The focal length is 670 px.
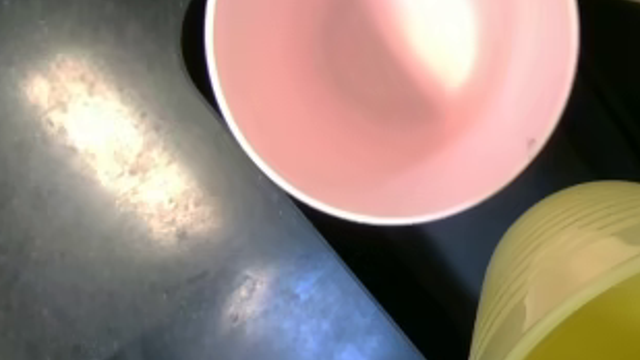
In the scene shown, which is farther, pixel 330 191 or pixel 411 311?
pixel 411 311

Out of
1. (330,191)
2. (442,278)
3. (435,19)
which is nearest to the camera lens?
(330,191)

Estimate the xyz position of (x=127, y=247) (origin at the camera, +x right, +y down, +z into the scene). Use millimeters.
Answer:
(-65, 24, 244)

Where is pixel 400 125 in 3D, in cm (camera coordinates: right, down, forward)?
(2.6, -1.7, 21.1)

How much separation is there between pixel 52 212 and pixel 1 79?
45 mm

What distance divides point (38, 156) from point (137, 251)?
0.044 metres

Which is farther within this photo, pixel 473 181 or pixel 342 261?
pixel 342 261

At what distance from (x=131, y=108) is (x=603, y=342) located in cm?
16.6

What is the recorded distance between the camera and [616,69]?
0.218m

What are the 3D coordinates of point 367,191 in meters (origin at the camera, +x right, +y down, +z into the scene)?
(0.011, 0.003, 0.153)

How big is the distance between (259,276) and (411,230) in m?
0.056

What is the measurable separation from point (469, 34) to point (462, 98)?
0.063 feet

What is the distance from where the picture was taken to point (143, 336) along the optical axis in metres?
0.249

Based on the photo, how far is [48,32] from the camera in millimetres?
234

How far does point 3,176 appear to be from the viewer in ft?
0.797

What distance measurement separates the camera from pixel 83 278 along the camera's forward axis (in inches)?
9.71

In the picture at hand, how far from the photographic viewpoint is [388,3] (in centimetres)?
20.7

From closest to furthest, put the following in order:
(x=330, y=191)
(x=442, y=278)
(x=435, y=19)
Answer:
1. (x=330, y=191)
2. (x=435, y=19)
3. (x=442, y=278)

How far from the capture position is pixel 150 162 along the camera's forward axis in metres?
0.238

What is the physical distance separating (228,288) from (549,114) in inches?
5.59

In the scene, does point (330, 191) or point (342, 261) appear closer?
point (330, 191)

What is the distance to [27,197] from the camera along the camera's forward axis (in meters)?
0.243

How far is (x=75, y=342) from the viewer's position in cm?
25.1
